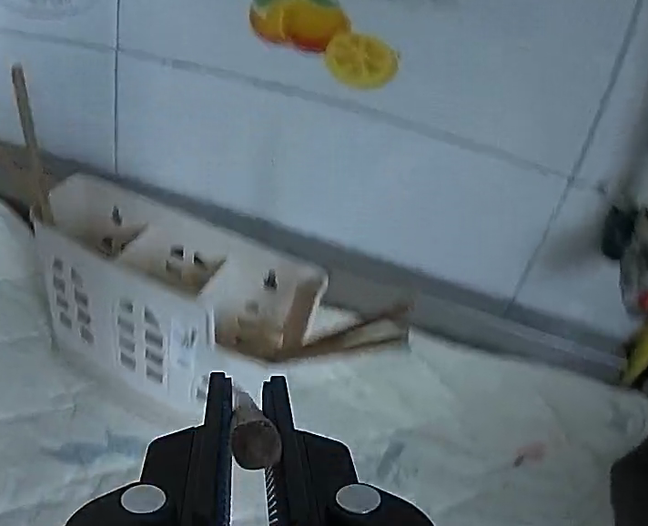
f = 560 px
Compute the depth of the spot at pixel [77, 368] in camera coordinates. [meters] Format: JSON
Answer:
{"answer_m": 0.41}
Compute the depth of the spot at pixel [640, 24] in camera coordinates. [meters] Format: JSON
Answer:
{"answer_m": 0.27}
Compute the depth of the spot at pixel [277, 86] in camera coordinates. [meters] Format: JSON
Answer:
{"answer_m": 0.36}
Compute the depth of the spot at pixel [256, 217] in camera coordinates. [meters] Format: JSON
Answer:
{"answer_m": 0.43}
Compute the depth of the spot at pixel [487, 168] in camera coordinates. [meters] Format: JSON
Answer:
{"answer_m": 0.36}
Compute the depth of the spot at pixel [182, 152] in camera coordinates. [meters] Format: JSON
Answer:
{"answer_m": 0.41}
